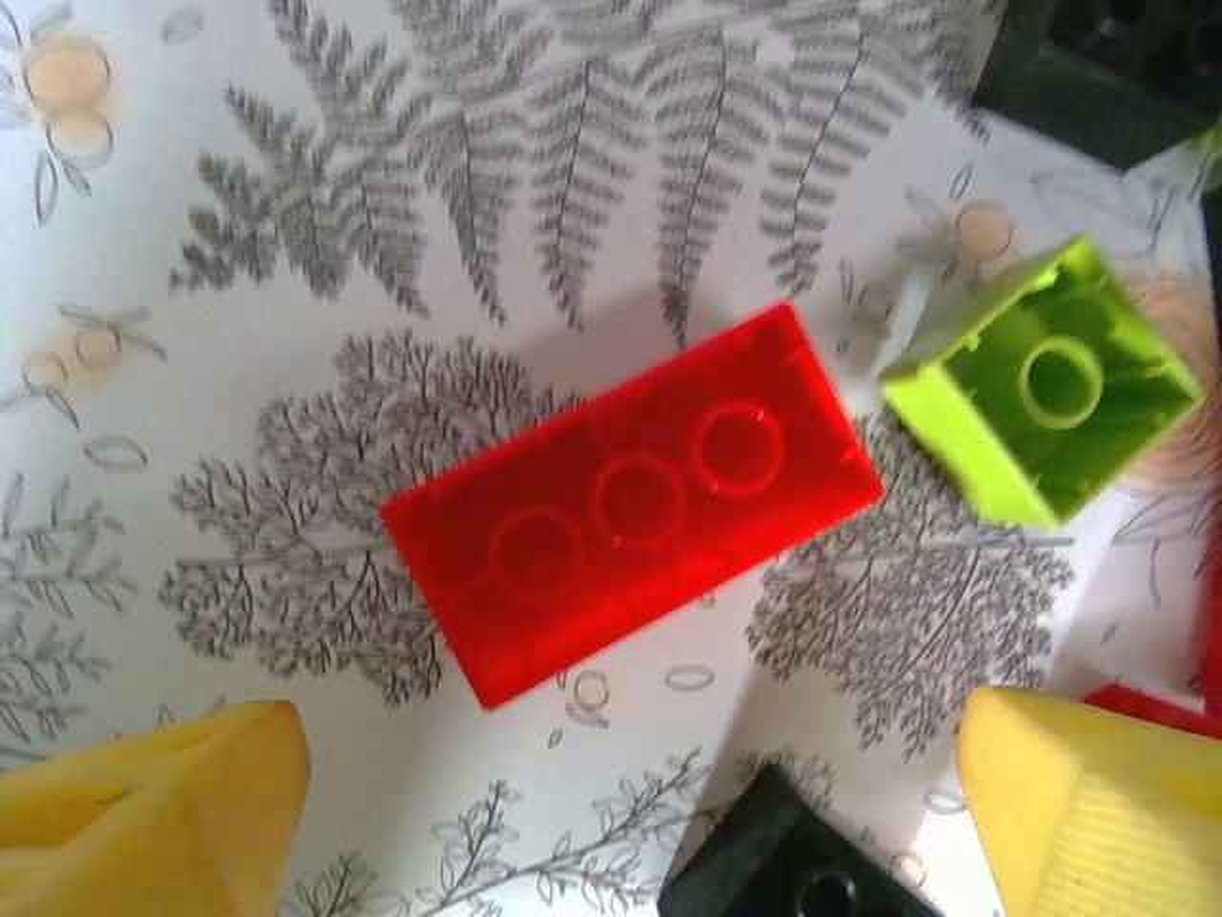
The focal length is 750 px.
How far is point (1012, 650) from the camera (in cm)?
13.1
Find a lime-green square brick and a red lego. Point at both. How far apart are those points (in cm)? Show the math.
Lime-green square brick: at (1045, 383), depth: about 11.5 cm
Red lego: at (558, 543), depth: about 10.3 cm
Difference in the image plane: about 7.8 cm
Depth difference = 11.5 - 10.3 = 1.2 cm
Straight-line distance = sqrt(difference in the image plane^2 + depth difference^2) = sqrt(7.8^2 + 1.2^2) = 7.9 cm
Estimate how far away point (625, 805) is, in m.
0.123
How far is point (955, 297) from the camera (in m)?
0.132
